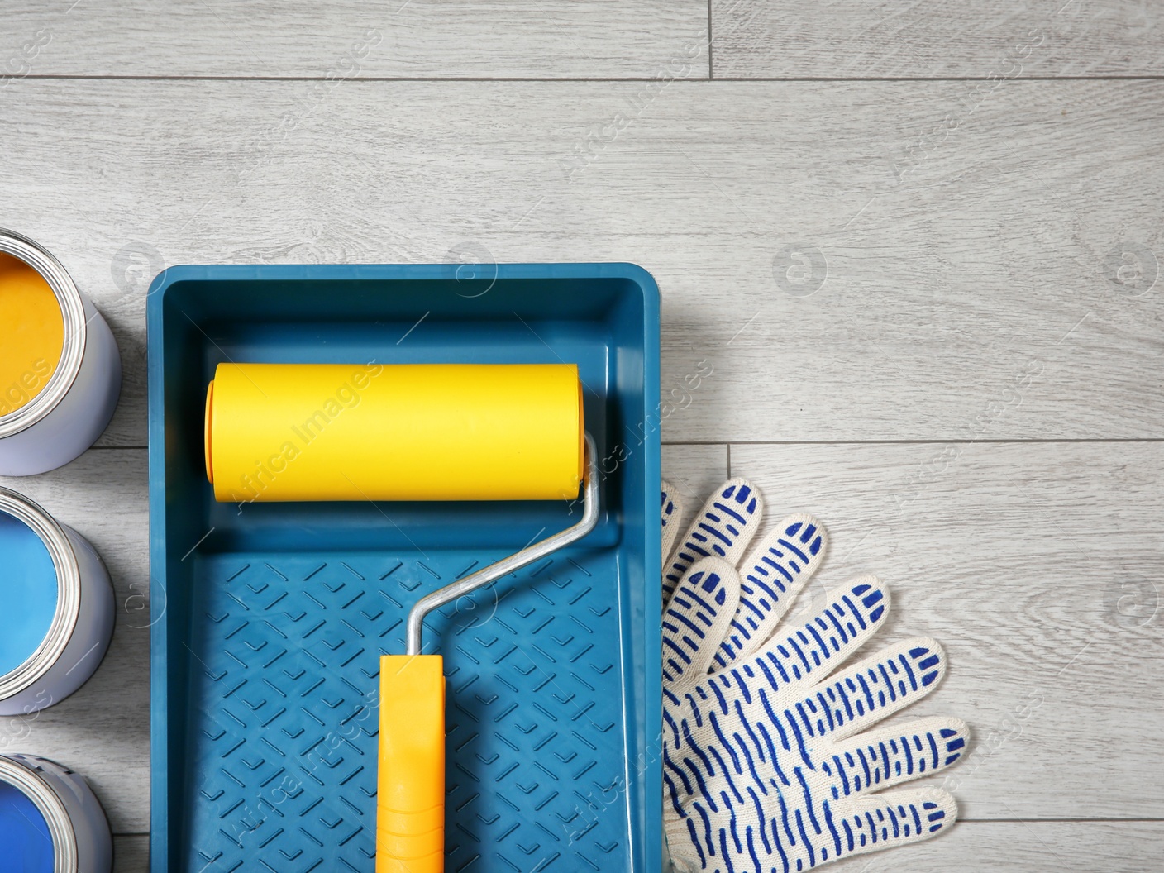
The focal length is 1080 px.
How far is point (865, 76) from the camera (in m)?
0.589
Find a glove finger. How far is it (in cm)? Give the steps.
Pixel: (872, 822)
Opposite edges: (782, 835), (956, 808)
Size in the image = sqrt((956 - 782)^2 + (835 - 808)^2) = 176 px
Real size: about 9.1 cm
Distance = focal length * real size / size in the image = 1080 * 9.1 / 176 = 55.8 cm
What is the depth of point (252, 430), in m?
0.489
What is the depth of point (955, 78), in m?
0.592
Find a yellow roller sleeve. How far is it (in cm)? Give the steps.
Pixel: (394, 432)
Opposite edges: (207, 432), (582, 432)
Size in the image = 582 - 207 = 375 px
Real size: about 17.3 cm
Distance = focal length * real size / size in the image = 1080 * 17.3 / 375 = 49.8 cm
